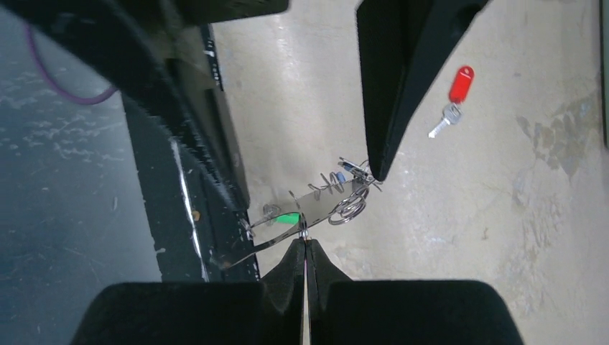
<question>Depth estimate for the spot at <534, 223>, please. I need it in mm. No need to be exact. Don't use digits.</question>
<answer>Four hundred twenty-three millimetres</answer>
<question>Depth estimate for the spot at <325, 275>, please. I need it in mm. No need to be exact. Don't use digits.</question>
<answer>Ninety millimetres</answer>
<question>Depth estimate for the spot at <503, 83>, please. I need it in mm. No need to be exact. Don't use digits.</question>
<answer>Four hundred one millimetres</answer>
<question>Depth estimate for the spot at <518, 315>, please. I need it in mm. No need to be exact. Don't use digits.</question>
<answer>Four hundred thirty-three millimetres</answer>
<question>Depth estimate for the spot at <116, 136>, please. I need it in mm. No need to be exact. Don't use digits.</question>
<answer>Three hundred fifty-two millimetres</answer>
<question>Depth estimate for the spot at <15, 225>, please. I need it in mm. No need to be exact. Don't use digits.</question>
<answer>Three hundred forty-eight millimetres</answer>
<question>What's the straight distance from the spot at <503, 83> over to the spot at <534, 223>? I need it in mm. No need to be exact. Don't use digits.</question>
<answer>One hundred ninety-five millimetres</answer>
